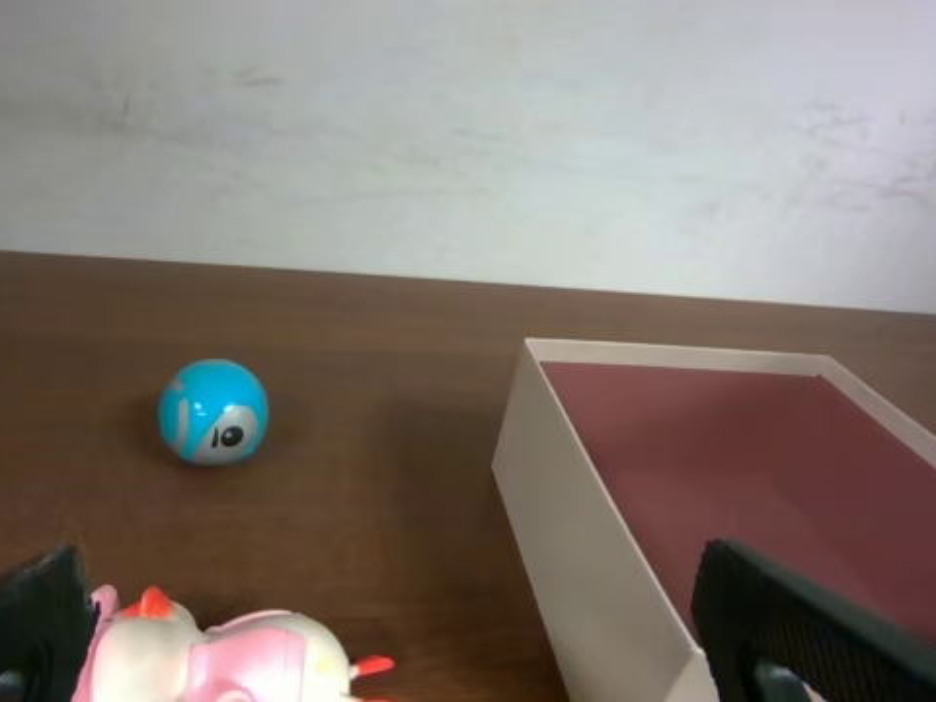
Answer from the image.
### In the picture, is moving to the blue ball from the centre a move towards or away from the right edge?
Away from.

### Would a small move of the gripper to the camera's right take it farther from the pink-and-white duck toy?
Yes.

### Pushing it away from the image centre, which direction does the blue ball go: left or right?
Left.

### Which side of the pink-and-white duck toy do I nudge, left or right, so it ends up closer to the middle of the image?
Left.

### Which would a lidar pulse from the camera bounce back from later: the pink-and-white duck toy or the blue ball?
The blue ball.

### A time-of-flight sensor at the camera times light round trips. Which gives the shorter round trip: the pink-and-white duck toy or the blue ball?
The pink-and-white duck toy.

